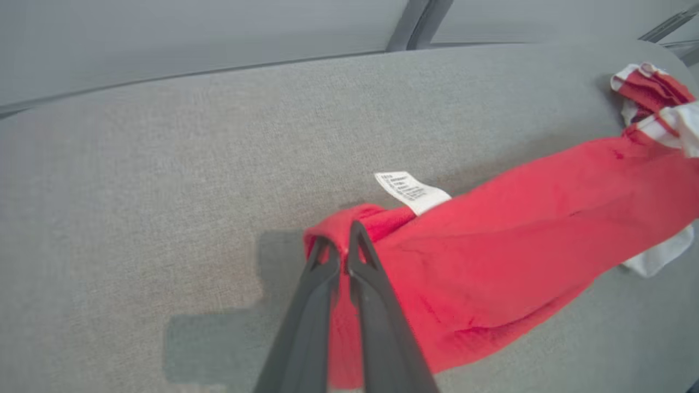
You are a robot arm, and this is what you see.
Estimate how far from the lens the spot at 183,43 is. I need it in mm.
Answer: Estimated at 436 mm.
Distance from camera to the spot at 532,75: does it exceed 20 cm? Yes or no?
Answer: yes
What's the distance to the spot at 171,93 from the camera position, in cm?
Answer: I'd estimate 25.4 cm.
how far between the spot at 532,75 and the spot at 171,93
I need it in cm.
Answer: They're about 45.6 cm apart.
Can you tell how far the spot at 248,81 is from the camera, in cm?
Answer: Roughly 27.3 cm.
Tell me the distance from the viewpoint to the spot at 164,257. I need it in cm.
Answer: Estimated at 20.5 cm.
